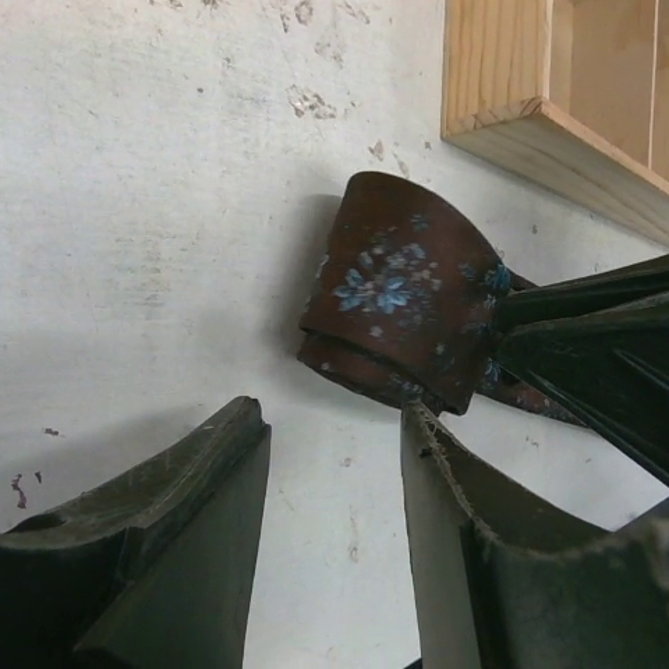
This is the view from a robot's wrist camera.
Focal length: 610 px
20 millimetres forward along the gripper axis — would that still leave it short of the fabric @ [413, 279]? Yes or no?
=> yes
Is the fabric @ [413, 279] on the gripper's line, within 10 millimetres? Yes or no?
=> no
